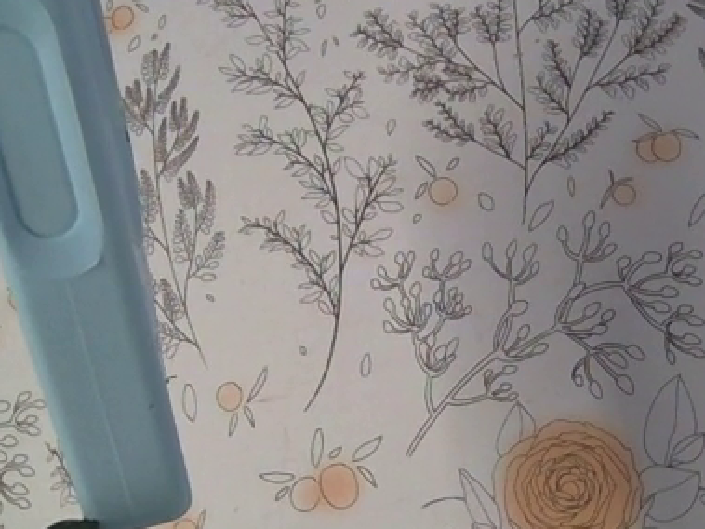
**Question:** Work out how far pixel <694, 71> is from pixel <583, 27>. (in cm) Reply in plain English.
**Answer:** Around 3.8 cm, point to point.

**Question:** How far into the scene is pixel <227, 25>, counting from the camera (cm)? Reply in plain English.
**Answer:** Somewhere near 27.8 cm.

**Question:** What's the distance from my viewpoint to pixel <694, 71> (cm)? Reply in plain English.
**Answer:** Somewhere near 24.3 cm.

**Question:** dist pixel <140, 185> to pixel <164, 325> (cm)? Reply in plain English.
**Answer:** It comes to 4.8 cm.

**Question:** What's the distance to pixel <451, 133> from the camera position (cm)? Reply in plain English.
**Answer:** Approximately 25.2 cm.

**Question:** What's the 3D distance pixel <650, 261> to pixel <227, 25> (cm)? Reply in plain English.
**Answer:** ~16.0 cm

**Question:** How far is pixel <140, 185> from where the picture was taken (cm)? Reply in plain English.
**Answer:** Somewhere near 26.7 cm.

